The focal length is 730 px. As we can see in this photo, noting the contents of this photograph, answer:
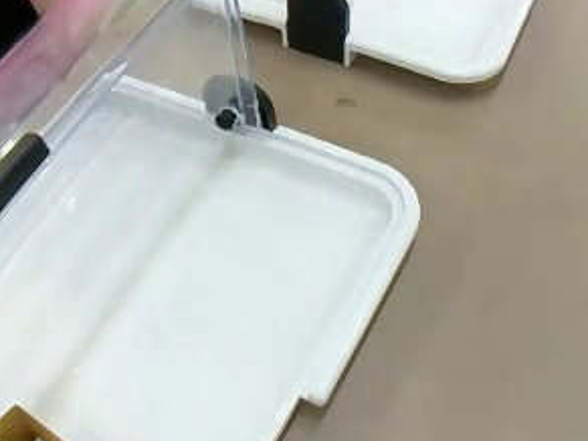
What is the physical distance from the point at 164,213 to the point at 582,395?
1.041 ft

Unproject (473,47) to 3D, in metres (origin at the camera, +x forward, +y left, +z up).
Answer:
(0.600, -0.153, 0.148)

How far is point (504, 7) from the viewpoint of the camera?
62.4cm

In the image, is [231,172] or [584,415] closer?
[584,415]

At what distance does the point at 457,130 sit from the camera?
568mm

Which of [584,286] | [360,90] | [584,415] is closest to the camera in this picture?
[584,415]

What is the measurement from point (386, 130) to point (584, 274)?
0.188 m

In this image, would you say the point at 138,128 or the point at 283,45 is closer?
the point at 138,128

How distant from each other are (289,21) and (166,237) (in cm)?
21.8

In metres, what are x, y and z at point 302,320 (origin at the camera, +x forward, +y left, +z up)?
(0.473, -0.005, -0.065)

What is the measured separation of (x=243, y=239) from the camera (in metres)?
0.510

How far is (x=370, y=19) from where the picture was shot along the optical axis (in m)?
0.635

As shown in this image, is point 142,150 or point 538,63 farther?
point 538,63

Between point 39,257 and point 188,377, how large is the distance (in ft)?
0.493

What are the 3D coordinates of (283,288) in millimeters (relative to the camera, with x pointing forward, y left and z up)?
(487, 7, -45)

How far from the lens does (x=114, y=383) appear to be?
1.484 feet

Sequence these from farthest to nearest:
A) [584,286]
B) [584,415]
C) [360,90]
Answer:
[360,90]
[584,286]
[584,415]

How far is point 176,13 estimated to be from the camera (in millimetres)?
403

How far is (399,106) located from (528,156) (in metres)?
0.111

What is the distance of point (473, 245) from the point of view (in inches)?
19.94

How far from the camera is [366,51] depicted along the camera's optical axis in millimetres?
589

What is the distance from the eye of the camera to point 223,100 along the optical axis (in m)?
0.515

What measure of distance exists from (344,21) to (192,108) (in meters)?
0.146
